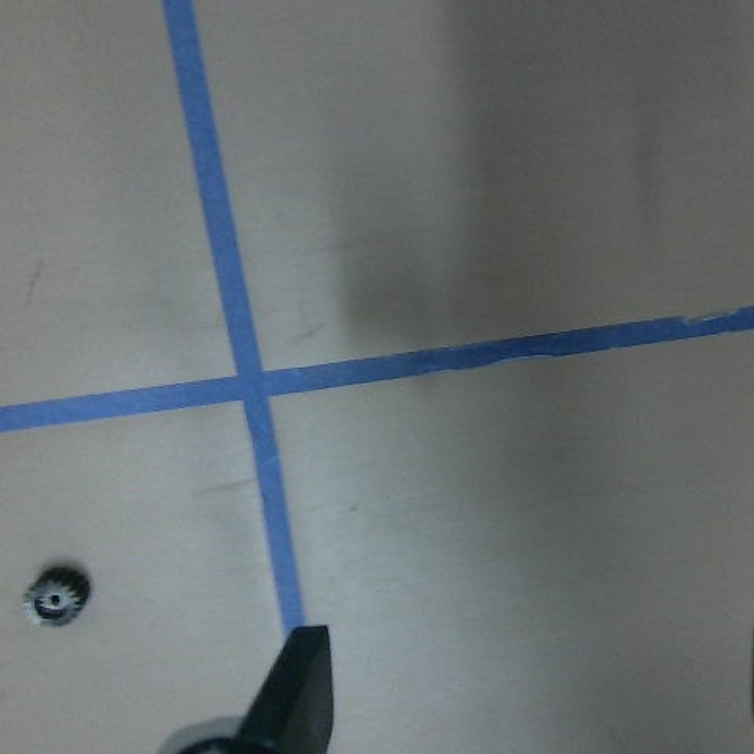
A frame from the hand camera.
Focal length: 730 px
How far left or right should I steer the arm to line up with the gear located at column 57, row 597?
left by 19 centimeters
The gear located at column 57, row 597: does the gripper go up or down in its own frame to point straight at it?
down
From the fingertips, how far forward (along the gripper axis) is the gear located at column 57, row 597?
about 14 centimeters
